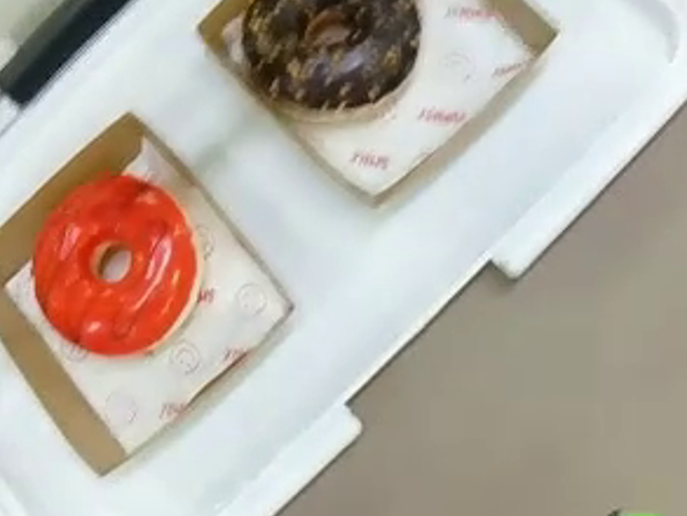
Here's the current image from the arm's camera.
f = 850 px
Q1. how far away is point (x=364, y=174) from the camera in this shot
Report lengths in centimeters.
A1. The depth is 42.7 centimetres.

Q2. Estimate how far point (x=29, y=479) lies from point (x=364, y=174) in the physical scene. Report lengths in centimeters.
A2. roughly 23.6 centimetres

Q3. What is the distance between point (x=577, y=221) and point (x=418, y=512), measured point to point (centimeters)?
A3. 16.5 centimetres

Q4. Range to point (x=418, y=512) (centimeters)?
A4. About 40.3 centimetres.

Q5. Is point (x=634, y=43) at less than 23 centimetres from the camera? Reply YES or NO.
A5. NO

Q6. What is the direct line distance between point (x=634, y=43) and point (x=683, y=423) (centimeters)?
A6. Just about 19.5 centimetres.

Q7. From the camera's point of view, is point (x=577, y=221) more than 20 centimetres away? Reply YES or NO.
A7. YES

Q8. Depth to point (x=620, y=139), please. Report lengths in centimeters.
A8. The camera is 39.9 centimetres from point (x=620, y=139).

